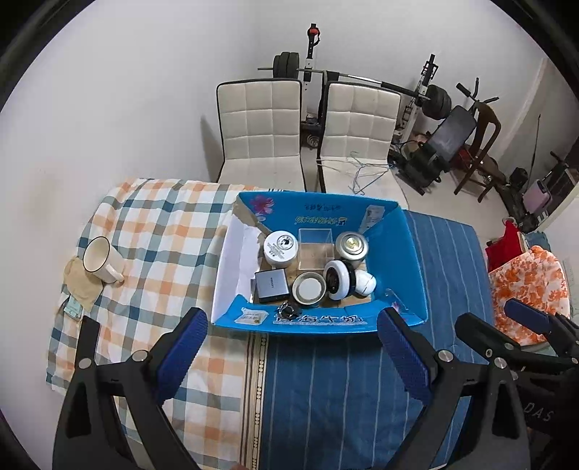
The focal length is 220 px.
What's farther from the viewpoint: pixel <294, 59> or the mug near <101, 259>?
pixel <294, 59>
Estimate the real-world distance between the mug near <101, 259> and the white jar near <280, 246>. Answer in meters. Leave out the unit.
0.432
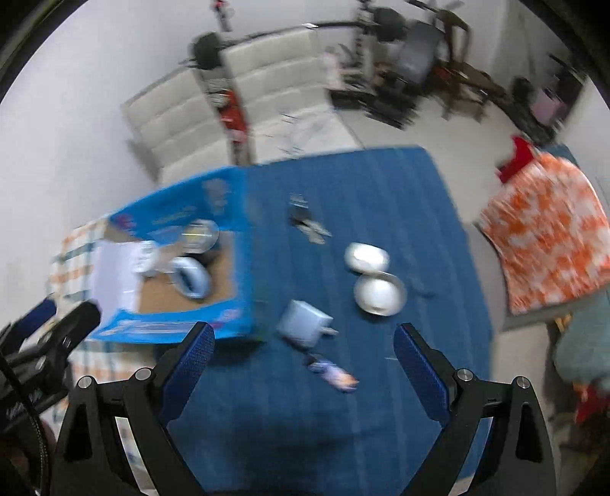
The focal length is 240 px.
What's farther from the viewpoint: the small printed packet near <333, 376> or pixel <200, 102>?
pixel <200, 102>
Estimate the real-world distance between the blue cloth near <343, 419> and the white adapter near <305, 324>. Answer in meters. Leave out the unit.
0.159
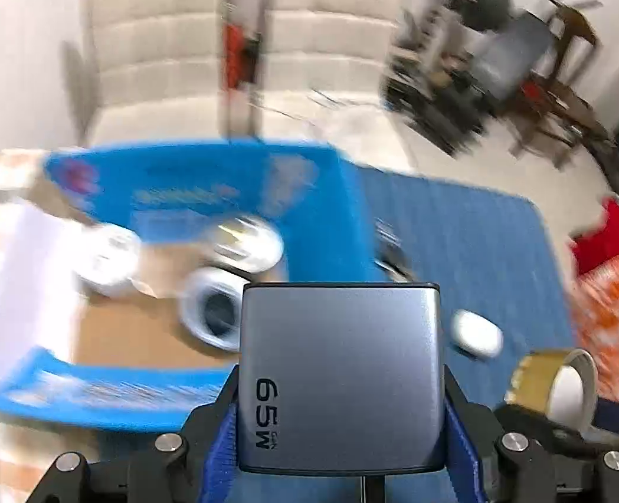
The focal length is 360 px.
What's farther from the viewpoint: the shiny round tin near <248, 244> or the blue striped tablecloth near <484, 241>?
blue striped tablecloth
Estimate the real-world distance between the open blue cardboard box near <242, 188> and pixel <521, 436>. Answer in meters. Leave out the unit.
0.339
